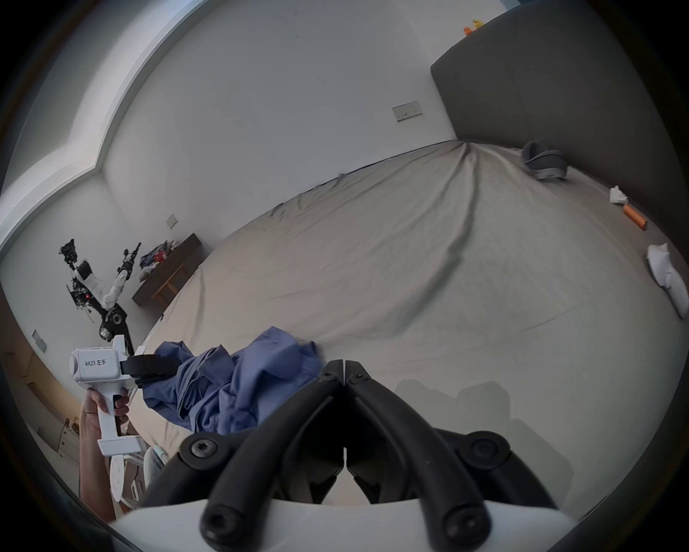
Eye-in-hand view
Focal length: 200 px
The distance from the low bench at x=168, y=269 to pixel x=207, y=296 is 1095 millimetres.
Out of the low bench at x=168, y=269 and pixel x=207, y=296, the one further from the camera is the low bench at x=168, y=269.
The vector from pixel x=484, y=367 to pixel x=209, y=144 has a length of 1809 millimetres.
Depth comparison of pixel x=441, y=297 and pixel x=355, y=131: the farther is pixel x=355, y=131.
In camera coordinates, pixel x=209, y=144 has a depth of 1087 millimetres.
